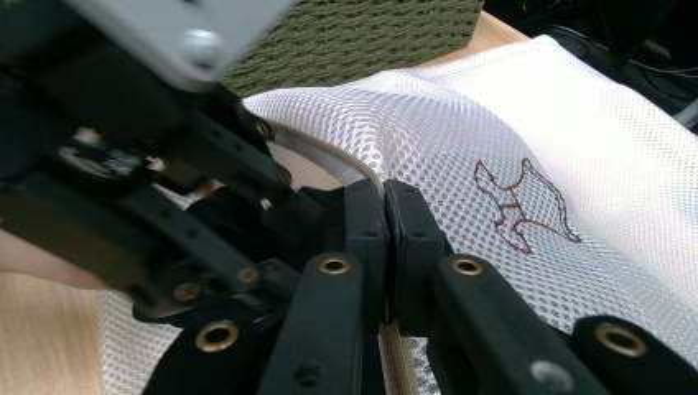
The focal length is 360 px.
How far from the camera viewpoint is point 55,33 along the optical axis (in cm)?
6.4

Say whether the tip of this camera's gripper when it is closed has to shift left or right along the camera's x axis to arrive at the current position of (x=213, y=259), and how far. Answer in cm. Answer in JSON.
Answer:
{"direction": "left", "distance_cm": 4.3}

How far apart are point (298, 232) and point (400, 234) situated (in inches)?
2.71

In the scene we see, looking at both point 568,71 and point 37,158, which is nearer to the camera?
point 37,158

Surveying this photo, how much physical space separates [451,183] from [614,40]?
68.90 inches

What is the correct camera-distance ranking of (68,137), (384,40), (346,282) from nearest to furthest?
(346,282) < (68,137) < (384,40)

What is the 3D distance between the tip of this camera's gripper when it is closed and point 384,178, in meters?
0.031

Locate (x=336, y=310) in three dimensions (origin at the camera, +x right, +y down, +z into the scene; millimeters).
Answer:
(-2, 20, 64)

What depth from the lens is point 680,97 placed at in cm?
139.4

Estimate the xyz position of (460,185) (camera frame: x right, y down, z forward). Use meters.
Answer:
(0.059, -0.007, 0.186)

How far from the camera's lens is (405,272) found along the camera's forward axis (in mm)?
84

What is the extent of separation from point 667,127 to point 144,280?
15.51 inches

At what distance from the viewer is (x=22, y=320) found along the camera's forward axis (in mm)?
208

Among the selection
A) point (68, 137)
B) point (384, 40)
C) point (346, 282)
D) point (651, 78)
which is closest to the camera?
point (346, 282)

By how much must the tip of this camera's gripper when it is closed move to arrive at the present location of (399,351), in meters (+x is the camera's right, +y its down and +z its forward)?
(0.004, 0.029, -0.025)

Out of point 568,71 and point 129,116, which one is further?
point 568,71

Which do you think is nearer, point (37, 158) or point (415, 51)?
point (37, 158)

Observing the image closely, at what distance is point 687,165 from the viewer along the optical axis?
11.18 inches

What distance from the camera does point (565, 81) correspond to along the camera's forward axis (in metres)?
0.337

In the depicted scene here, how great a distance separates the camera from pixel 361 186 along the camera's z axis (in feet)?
0.408

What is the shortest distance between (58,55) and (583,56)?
1.876 meters

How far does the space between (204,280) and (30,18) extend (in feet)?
0.211

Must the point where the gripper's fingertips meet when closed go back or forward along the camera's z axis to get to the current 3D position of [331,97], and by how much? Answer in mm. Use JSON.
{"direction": "forward", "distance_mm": 58}

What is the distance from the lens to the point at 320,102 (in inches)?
6.51

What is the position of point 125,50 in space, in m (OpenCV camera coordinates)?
(-0.045, -0.030, 0.073)

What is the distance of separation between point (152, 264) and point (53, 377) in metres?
0.156

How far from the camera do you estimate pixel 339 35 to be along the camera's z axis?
0.940ft
